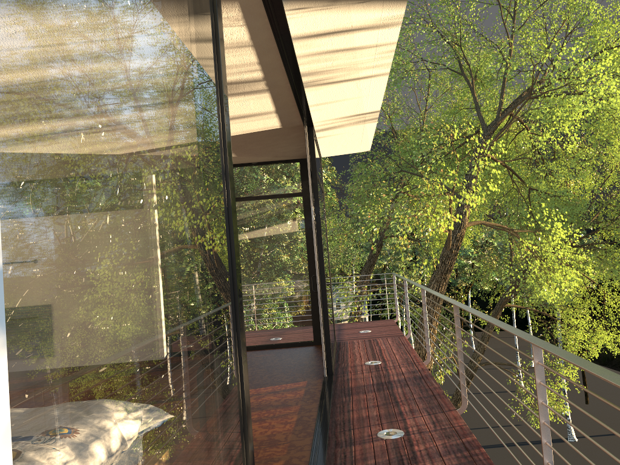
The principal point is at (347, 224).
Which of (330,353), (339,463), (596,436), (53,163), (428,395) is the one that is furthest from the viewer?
(596,436)

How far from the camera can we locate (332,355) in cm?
554

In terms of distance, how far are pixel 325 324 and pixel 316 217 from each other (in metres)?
1.06

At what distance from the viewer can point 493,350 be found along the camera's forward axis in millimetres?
2945

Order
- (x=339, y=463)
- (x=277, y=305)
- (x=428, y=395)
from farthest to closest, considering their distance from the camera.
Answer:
(x=277, y=305) → (x=428, y=395) → (x=339, y=463)

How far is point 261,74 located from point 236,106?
0.64m

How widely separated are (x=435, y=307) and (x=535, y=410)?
670 centimetres

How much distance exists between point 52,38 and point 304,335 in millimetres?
6834

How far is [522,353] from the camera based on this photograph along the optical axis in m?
2.44

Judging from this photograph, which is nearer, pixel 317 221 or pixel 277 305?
pixel 317 221

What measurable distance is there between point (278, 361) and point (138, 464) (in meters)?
5.81

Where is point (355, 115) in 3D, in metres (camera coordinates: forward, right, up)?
(5.50, 0.08, 1.12)

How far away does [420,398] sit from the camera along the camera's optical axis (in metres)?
4.20

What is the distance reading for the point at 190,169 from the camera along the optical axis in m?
0.81

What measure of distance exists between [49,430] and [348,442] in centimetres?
324

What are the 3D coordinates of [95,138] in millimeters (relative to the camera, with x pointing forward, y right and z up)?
(501, -235, 80)

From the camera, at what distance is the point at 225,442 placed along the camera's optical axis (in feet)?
2.91

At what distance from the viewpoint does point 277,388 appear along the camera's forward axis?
4.93 meters

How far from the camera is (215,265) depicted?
921 millimetres

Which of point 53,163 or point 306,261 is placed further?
point 306,261

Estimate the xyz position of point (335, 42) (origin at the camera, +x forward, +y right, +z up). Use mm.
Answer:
(3441, -78, 1169)

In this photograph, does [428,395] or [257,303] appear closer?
[428,395]

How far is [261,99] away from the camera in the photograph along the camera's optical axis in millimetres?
4209
